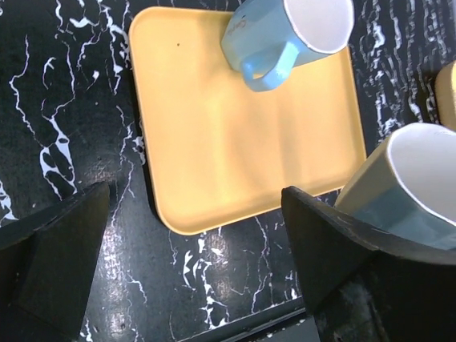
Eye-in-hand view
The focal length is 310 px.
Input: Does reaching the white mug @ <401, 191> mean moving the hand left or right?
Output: Going by the photo, right.
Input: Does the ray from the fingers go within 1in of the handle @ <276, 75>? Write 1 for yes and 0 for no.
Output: 0
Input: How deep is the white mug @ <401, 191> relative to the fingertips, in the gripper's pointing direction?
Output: About 0.9in, forward only.
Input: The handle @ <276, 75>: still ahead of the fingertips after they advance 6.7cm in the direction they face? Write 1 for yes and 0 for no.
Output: 1
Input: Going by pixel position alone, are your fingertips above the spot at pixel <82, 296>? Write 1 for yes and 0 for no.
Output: 1.
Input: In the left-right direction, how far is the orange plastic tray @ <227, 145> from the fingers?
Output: 1.2in right to line up with the orange plastic tray @ <227, 145>.
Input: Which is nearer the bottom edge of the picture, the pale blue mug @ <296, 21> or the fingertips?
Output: The fingertips are nearer the bottom of the picture than the pale blue mug @ <296, 21>.
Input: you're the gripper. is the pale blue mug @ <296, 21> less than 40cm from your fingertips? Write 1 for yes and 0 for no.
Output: 1
